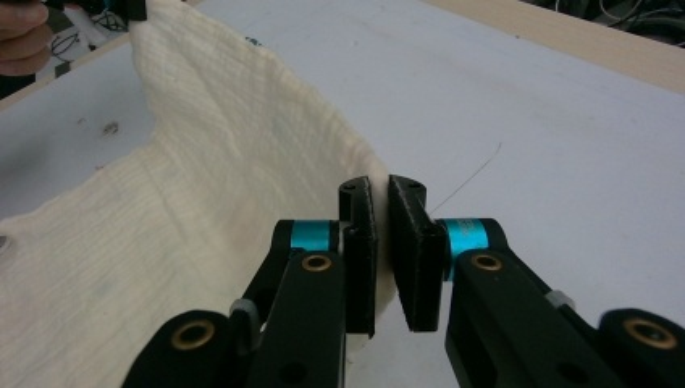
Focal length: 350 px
**At which pixel can you see the cloth, and how far away, in centimeters? Not visible? Then just say skip.**
(201, 186), 27.3 centimetres

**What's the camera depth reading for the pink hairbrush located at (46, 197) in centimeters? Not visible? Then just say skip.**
skip

**Pixel (231, 223) and pixel (416, 270): which one is nearer to the camera?**
In the depth comparison of pixel (231, 223) and pixel (416, 270), the closer one is pixel (416, 270).

